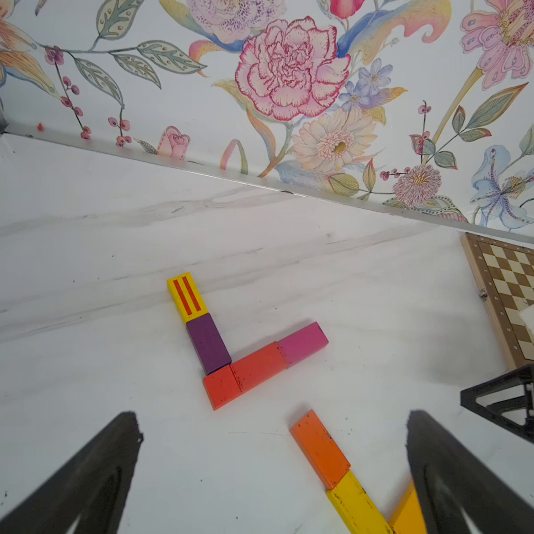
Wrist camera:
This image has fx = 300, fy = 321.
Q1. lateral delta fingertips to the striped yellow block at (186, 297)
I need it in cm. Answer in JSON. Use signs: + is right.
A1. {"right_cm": -10.2}

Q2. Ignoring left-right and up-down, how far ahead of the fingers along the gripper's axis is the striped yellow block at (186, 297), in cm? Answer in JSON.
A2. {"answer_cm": 23.1}

